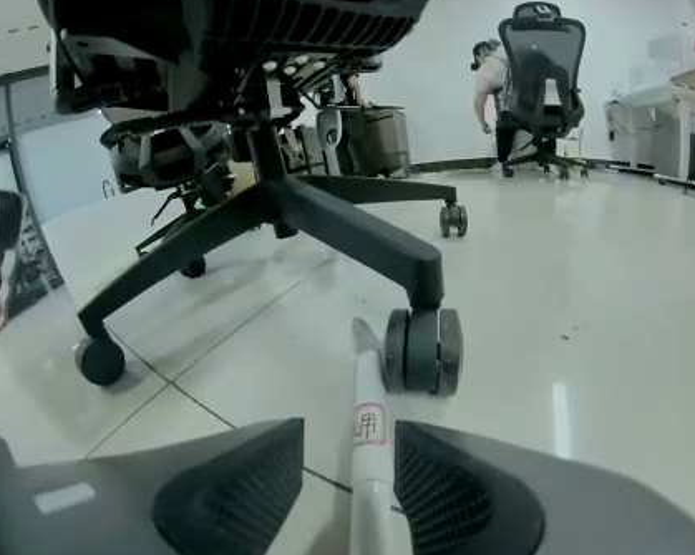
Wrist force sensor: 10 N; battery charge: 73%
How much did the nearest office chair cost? Can't tell from the photo.
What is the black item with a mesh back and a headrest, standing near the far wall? An office chair
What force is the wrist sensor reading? The wrist force sensor reads 10 N.
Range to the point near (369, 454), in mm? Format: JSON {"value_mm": 115}
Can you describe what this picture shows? A low view across a shiny pale floor shows a gripper's two jaws around a white stick, with black wheeled office chairs and a person in the background.
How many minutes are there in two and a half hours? 150 minutes
